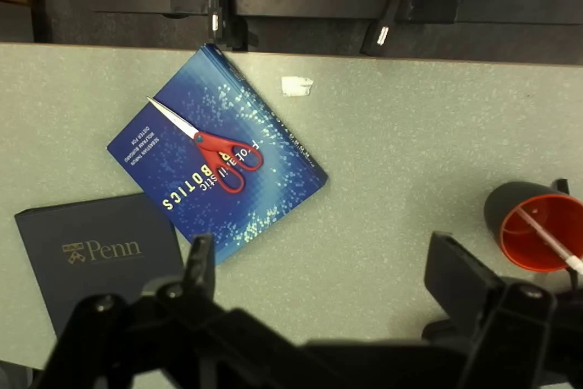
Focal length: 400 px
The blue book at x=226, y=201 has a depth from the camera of 56.4 cm.
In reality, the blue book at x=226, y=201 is 23.6 cm wide.
